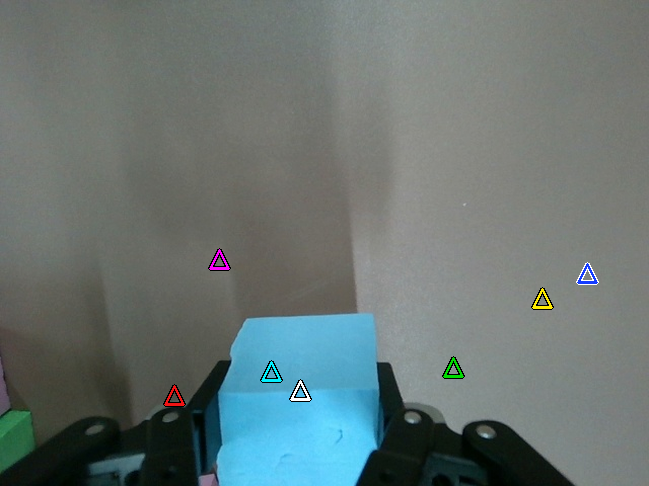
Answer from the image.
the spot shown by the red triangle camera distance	24.8 centimeters
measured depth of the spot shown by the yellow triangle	23.1 centimeters
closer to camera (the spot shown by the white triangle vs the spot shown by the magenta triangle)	The spot shown by the white triangle
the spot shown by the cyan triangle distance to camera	14.0 centimeters
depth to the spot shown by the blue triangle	22.7 centimeters
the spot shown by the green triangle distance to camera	24.2 centimeters
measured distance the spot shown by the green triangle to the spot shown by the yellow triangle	6.7 centimeters
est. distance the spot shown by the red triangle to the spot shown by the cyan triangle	14.2 centimeters
